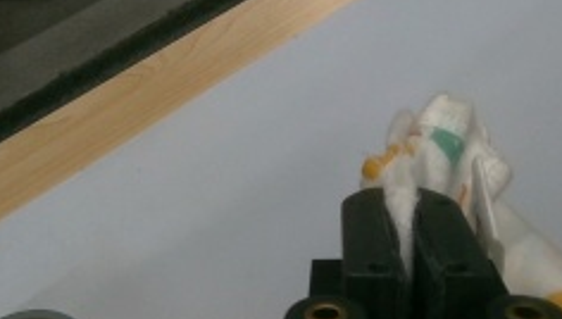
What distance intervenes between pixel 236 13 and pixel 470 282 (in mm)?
469

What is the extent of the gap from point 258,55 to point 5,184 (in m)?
0.23

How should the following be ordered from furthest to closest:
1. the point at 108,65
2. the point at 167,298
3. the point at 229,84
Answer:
the point at 108,65
the point at 229,84
the point at 167,298

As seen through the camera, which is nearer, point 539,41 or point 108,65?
point 539,41

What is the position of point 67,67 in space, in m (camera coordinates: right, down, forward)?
(-0.537, -0.230, 1.416)

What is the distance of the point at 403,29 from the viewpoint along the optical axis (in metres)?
0.43

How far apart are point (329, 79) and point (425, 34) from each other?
91 mm

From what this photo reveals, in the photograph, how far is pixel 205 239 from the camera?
349 mm

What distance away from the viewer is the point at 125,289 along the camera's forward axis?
13.33 inches

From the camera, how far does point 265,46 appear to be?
47.8cm

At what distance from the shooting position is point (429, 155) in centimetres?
11.6

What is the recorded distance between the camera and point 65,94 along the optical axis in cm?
138.4

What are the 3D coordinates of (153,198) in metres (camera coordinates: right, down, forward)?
(-0.088, 0.028, 0.376)

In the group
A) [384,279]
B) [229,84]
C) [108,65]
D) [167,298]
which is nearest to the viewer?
[384,279]

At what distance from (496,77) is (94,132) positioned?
0.33m

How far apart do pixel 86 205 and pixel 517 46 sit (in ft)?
1.14

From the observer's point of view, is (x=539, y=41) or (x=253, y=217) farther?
(x=539, y=41)

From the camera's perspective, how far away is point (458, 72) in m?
0.40

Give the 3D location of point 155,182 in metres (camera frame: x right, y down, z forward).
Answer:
(-0.088, 0.017, 0.384)

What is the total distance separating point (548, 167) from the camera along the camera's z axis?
0.33 metres

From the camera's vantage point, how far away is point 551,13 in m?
0.42

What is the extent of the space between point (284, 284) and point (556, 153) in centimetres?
20.5

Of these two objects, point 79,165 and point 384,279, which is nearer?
point 384,279
